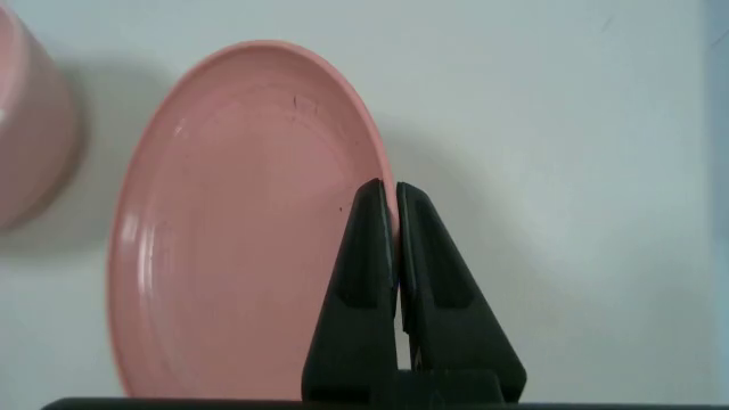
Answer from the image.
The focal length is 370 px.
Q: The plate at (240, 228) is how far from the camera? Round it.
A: 17 cm
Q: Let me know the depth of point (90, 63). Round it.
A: 30 cm
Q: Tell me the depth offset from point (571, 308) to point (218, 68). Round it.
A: -4 cm
